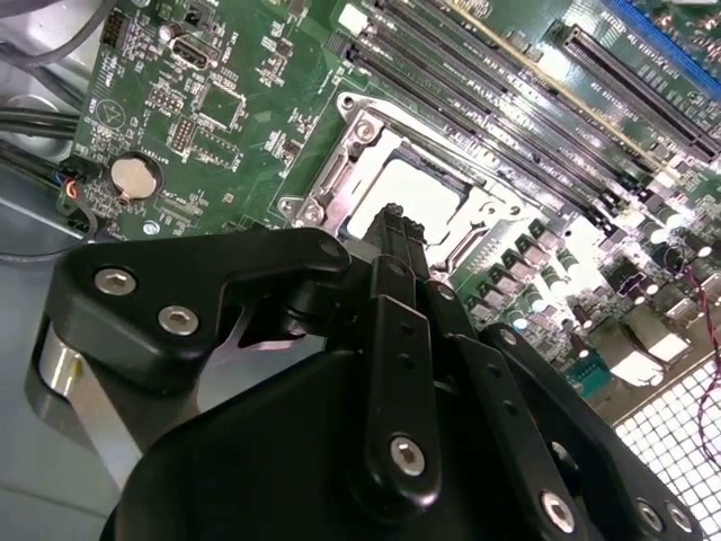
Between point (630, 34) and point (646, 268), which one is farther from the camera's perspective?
point (646, 268)

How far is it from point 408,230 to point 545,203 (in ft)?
0.31

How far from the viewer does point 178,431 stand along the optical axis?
6.0 cm

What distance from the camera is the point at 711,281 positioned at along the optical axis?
0.22 m

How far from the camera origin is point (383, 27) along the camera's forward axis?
0.17 meters

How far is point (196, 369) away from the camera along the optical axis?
0.233ft

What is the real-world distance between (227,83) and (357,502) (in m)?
0.17

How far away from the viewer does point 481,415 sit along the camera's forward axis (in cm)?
7.9

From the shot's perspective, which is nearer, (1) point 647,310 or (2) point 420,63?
(2) point 420,63

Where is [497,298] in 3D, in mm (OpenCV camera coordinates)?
(73, 16, 235)

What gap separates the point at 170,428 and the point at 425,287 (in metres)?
0.07

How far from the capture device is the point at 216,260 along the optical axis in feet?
0.29

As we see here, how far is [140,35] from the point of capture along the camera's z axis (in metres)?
0.18

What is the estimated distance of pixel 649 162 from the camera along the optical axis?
0.647ft

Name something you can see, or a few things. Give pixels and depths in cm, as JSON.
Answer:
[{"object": "cpu", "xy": [427, 195], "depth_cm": 20.3}]

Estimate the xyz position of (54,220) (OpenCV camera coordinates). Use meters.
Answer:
(-0.146, -0.023, 0.212)

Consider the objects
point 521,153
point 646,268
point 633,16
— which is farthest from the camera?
point 646,268

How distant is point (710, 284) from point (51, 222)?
32.2 cm
